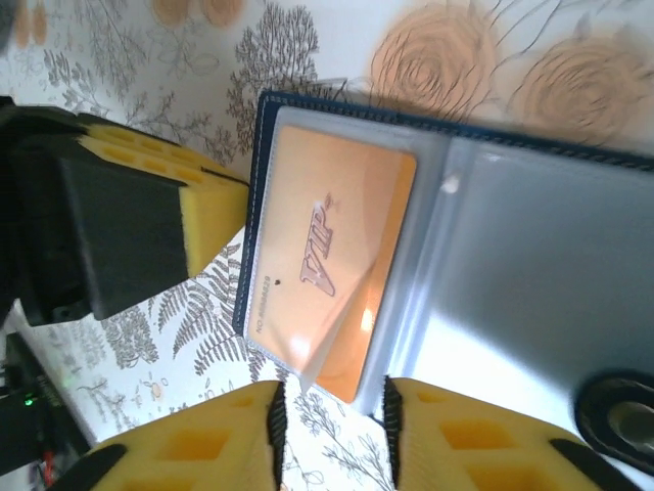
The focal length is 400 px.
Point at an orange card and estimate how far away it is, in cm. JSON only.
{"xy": [331, 257], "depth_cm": 13.4}
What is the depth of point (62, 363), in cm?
33.7
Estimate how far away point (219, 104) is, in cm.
17.9
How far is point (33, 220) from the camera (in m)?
0.119
